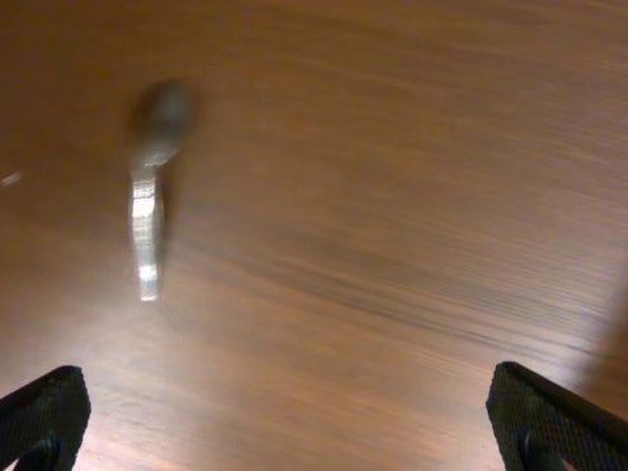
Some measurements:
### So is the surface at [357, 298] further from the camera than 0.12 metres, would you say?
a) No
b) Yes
b

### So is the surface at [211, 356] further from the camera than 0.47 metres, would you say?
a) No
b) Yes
a

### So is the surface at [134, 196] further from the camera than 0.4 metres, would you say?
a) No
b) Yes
a

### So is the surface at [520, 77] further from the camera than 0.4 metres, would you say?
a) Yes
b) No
b

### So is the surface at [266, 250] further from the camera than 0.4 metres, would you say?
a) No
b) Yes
a

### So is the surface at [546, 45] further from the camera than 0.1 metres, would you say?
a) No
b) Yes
b

